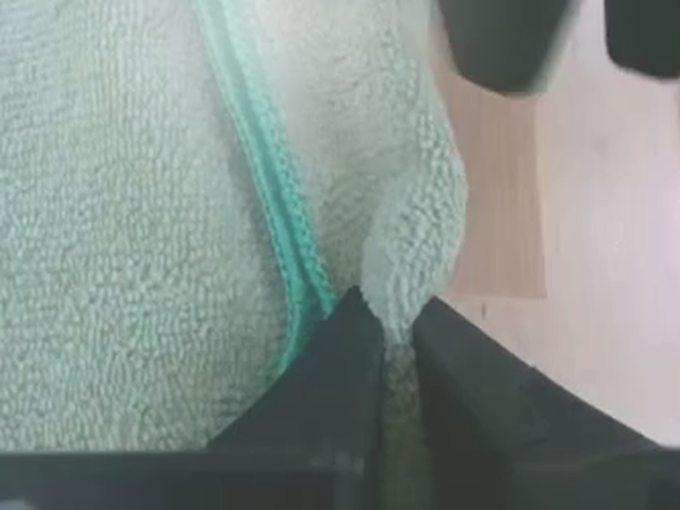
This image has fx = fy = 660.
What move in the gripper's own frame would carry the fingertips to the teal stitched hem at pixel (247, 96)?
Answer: Roughly 2.3 cm to the left, 3.5 cm up and 1.0 cm forward.
